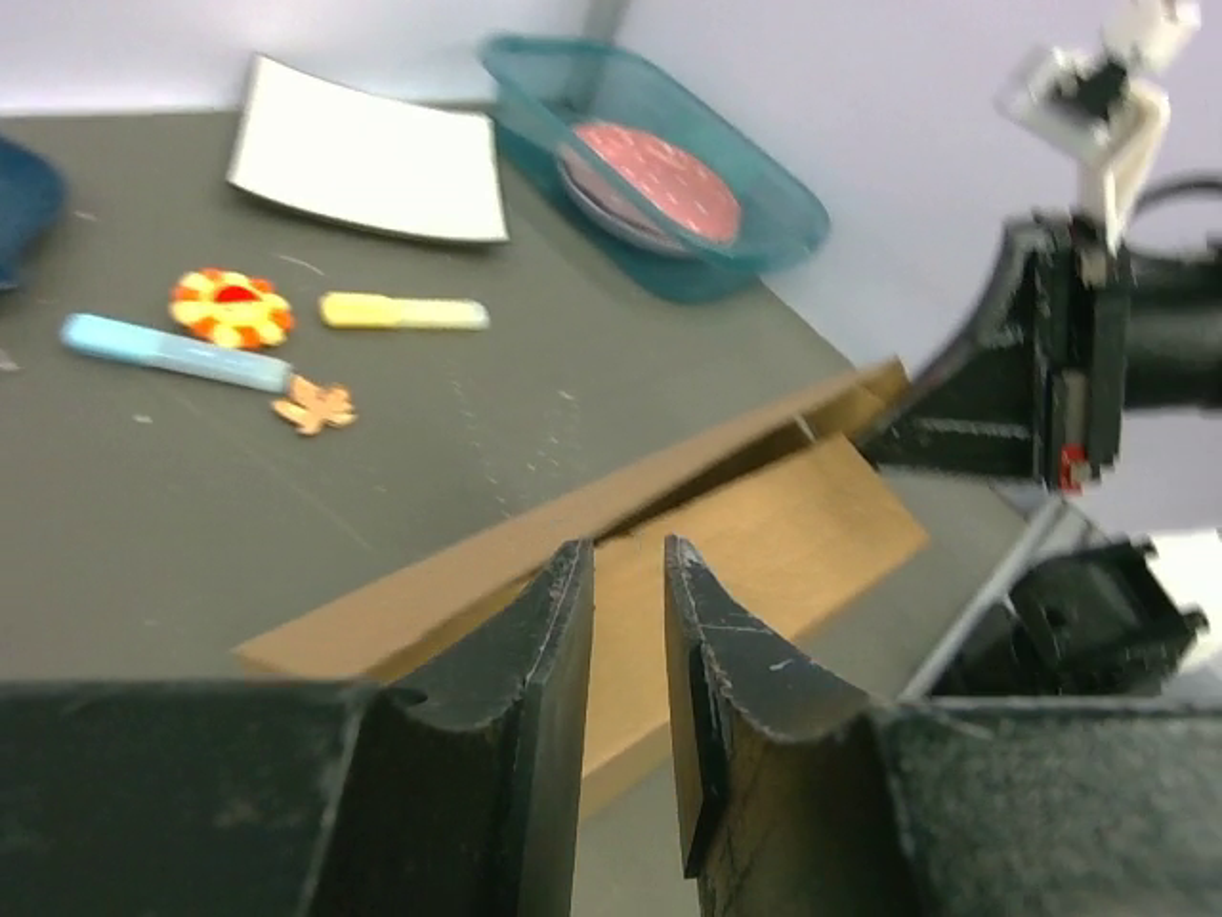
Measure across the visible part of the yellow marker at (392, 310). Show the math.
True span ≈ 11.8 cm
Edges: (321, 309), (485, 313)
Apparent span = √((485 − 321)² + (313 − 309)²) = 164 px
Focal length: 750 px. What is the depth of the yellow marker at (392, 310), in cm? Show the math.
Depth = focal length × true span / apparent span = 750 × 11.8 / 164 = 54.0 cm
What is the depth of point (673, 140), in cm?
85.5
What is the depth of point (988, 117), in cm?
65.5
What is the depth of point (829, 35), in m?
0.723
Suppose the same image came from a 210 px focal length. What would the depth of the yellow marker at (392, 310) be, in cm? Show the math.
Depth = focal length × true span / apparent span = 210 × 11.8 / 164 = 15.1 cm
